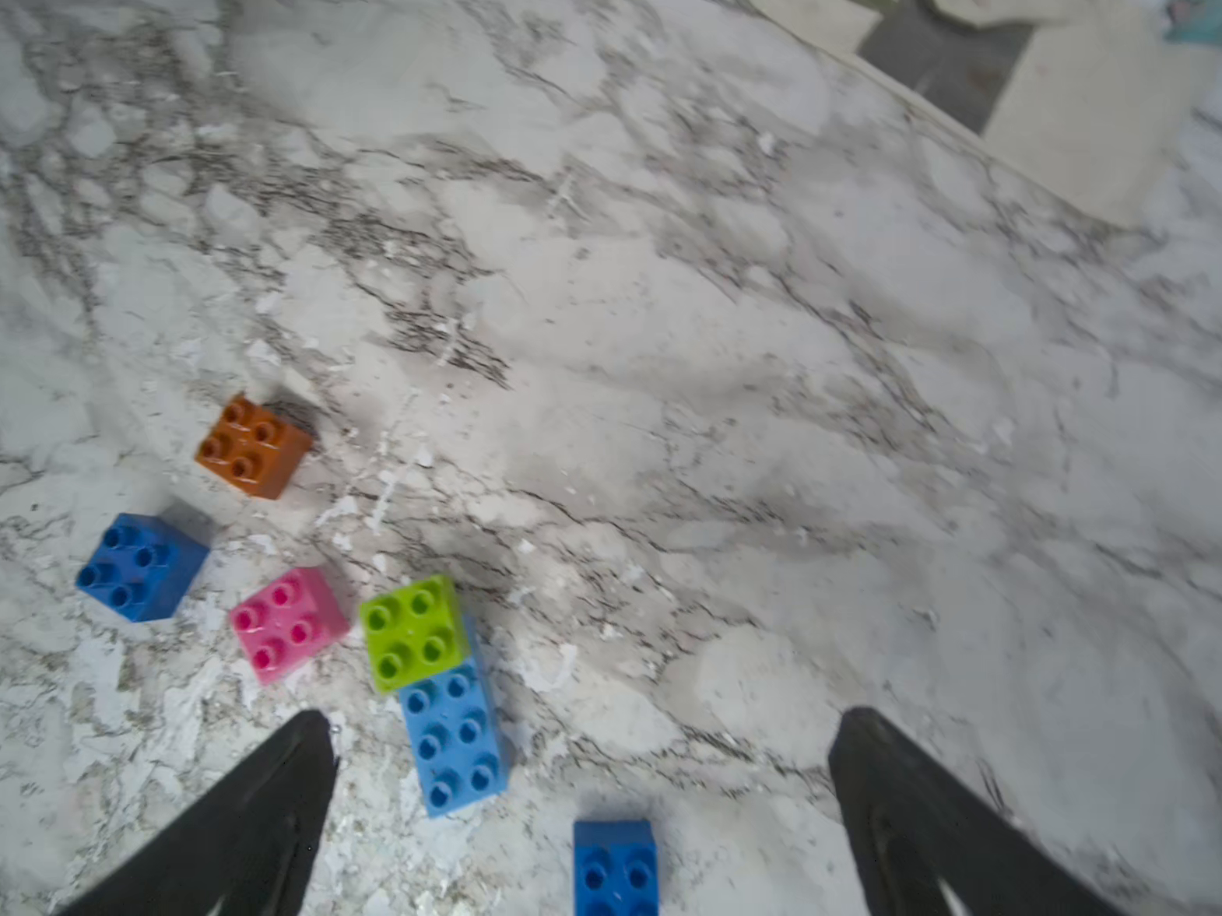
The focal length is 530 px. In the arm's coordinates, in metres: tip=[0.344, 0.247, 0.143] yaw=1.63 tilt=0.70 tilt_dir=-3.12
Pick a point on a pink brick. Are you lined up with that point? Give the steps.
Pink brick: at (287, 622)
Spot straight below the gripper: (562, 653)
Gap right in the image ~ -0.111 m
Gap up in the image ~ 0.012 m
Image right, in the arm's axes = (cos(yaw), sin(yaw)) = (cos(1.63), sin(1.63)) = (-0.059, 0.998)
Image up, in the arm's axes = (-sin(yaw), cos(yaw)) = (-0.998, -0.059)
Move = gap right * image right + gap up * image up = -0.111 * (-0.059, 0.998) + 0.012 * (-0.998, -0.059) = (-0.005, -0.111) m
New position = tip + move = (0.344, 0.247) + (-0.005, -0.111) = (0.339, 0.136) m
Length of the move = sqrt((-0.005)**2 + (-0.111)**2) = 0.111 m
Lined up (within 0.02 m)? 0.111 >= 0.02, so no
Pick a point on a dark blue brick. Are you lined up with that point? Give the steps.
Dark blue brick: at (616, 867)
Spot straight below the gripper: (562, 653)
Gap right in the image ~ 0.020 m
Gap up in the image ~ -0.067 m
Image right, in the arm's axes = (cos(yaw), sin(yaw)) = (cos(1.63), sin(1.63)) = (-0.059, 0.998)
Image up, in the arm's axes = (-sin(yaw), cos(yaw)) = (-0.998, -0.059)
Move = gap right * image right + gap up * image up = 0.020 * (-0.059, 0.998) + (-0.067) * (-0.998, -0.059) = (0.066, 0.024) m
New position = tip + move = (0.344, 0.247) + (0.066, 0.024) = (0.410, 0.271) m
Length of the move = sqrt(0.066**2 + 0.024**2) = 0.070 m
Lined up (within 0.02 m)? 0.070 >= 0.02, so no
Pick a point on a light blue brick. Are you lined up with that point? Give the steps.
Light blue brick: at (453, 737)
Spot straight below the gripper: (562, 653)
Gap right in the image ~ -0.042 m
Gap up in the image ~ -0.027 m
Image right, in the arm's axes = (cos(yaw), sin(yaw)) = (cos(1.63), sin(1.63)) = (-0.059, 0.998)
Image up, in the arm's axes = (-sin(yaw), cos(yaw)) = (-0.998, -0.059)
Move = gap right * image right + gap up * image up = -0.042 * (-0.059, 0.998) + (-0.027) * (-0.998, -0.059) = (0.029, -0.040) m
New position = tip + move = (0.344, 0.247) + (0.029, -0.040) = (0.373, 0.207) m
Length of the move = sqrt(0.029**2 + (-0.040)**2) = 0.049 m
Lined up (within 0.02 m)? 0.049 >= 0.02, so no
